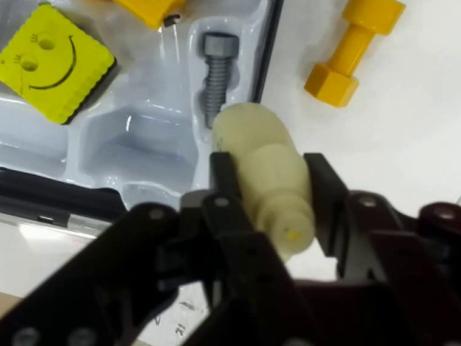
**Question:** If I tell a helper to swap the yellow bolt seen at (351, 51) with the smiley yellow sponge seen at (56, 62), in which direction would they carry the yellow bolt seen at (351, 51) across the image, left or right?
**Answer:** Left.

**Question:** If the smiley yellow sponge seen at (56, 62) and the gray screw seen at (218, 72) were both pushed leftward across the camera's view, which of the gray screw seen at (218, 72) or the smiley yellow sponge seen at (56, 62) would be in the lead?
**Answer:** The smiley yellow sponge.

**Question:** Suppose each object is pasted where the other one was. Is the gray screw seen at (218, 72) now to the right or left of the yellow bolt seen at (351, 51)?
**Answer:** Right.

